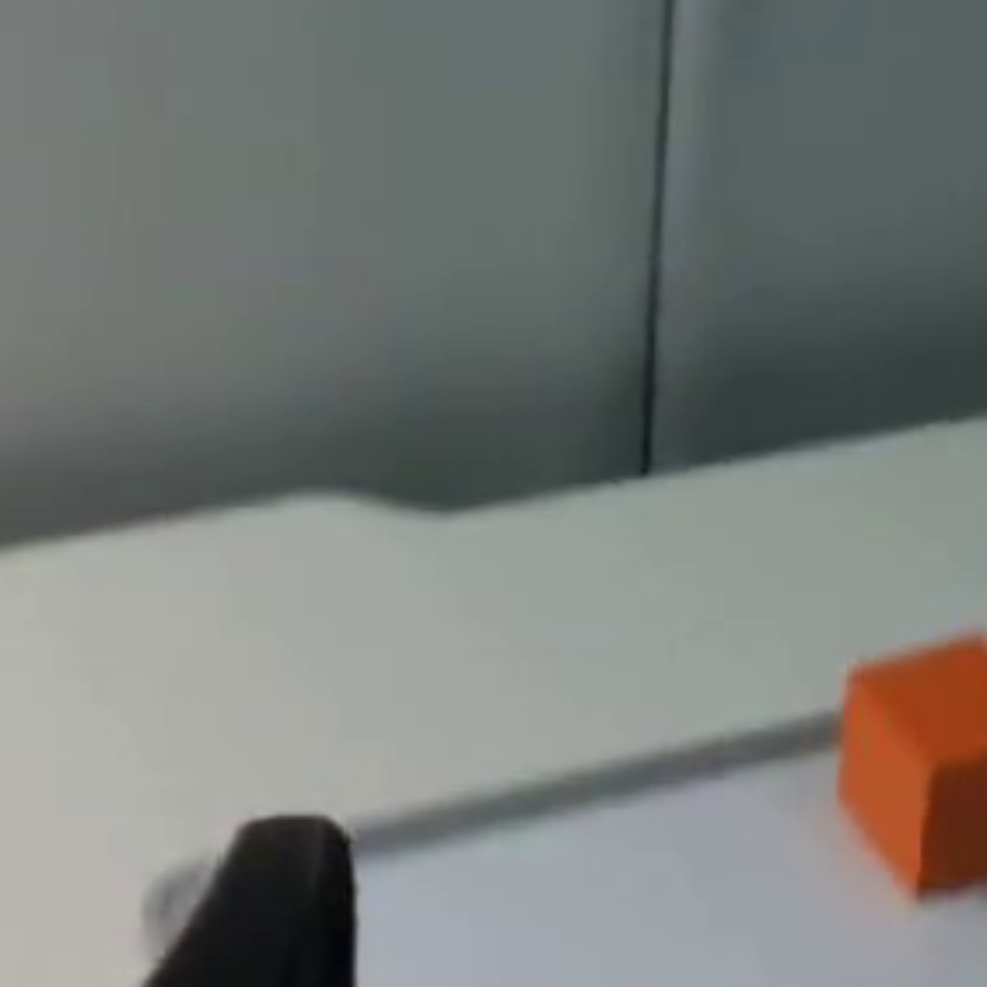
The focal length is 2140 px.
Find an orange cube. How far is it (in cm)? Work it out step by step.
Pixel: (953, 740)
Endpoints: (924, 652), (986, 881)
Size in pixels = √((986 - 924)² + (881 - 652)²) = 237 px
Actual size ≈ 4.8 cm
Distance = focal length × actual size / size in pixels = 2140 × 4.8 / 237 = 43.3 cm
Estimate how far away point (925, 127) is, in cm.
65.0
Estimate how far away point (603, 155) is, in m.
0.616
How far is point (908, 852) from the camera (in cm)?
44.4
